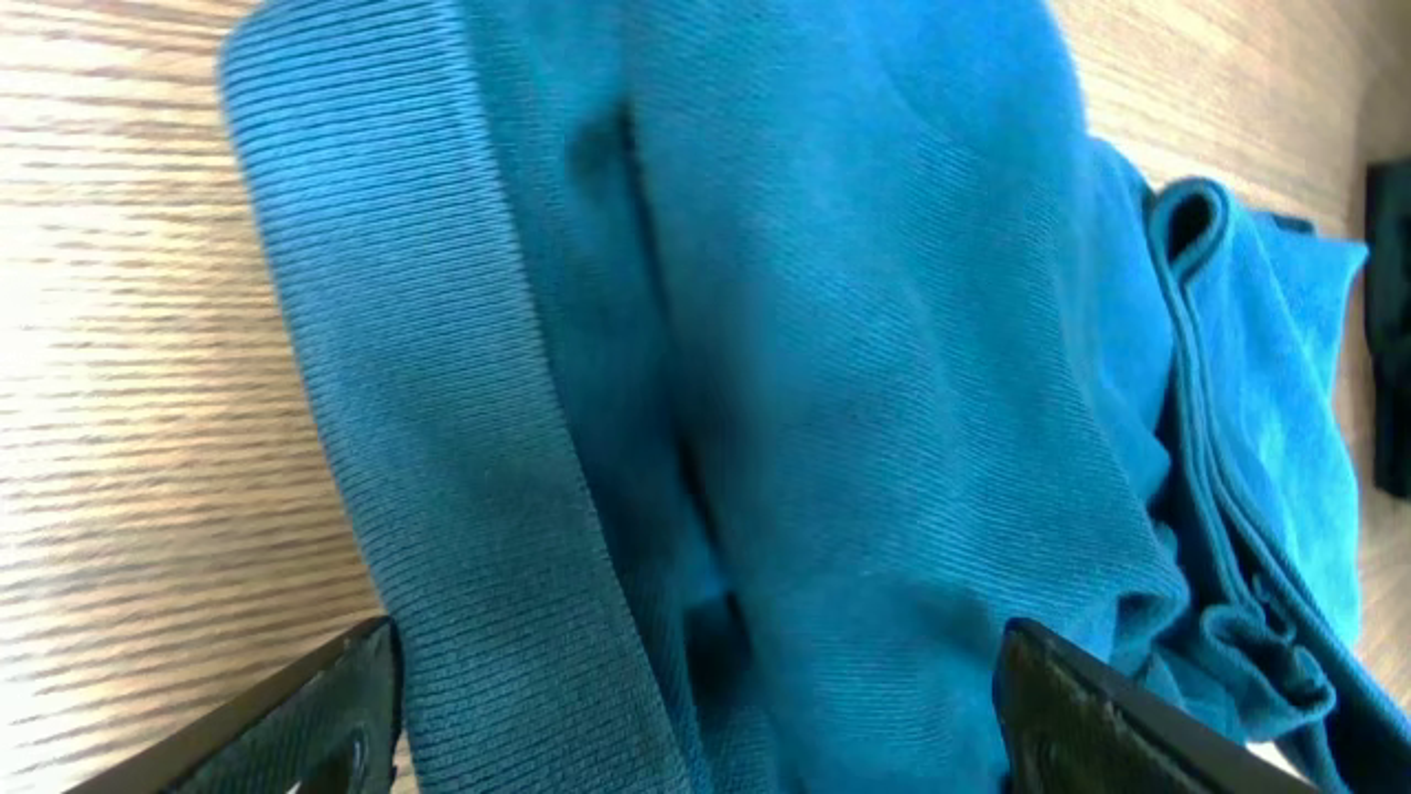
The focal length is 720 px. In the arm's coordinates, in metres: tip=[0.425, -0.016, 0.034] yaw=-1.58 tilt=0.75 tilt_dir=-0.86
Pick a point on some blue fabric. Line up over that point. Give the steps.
Blue fabric: at (805, 387)
Where the gripper would land: (552, 576)
Gap right in the picture ≈ 0.023 m
Gap up in the picture ≈ 0.036 m
Picture right, in the arm's axes = (cos(yaw), sin(yaw)) = (cos(-1.58), sin(-1.58)) = (-0.009, -1.000)
Picture up, in the arm's axes = (-sin(yaw), cos(yaw)) = (1.000, -0.009)
Move = gap right × picture right + gap up × picture up = 0.023 × (-0.009, -1.000) + 0.036 × (1.000, -0.009) = (0.036, -0.023) m
Target = tip + move = (0.425, -0.016) + (0.036, -0.023) = (0.461, -0.039) m
Length of the move = √(0.036² + (-0.023)²) = 0.043 m
Lined up already (within 0.02 m)? 0.043 ≥ 0.02, so no
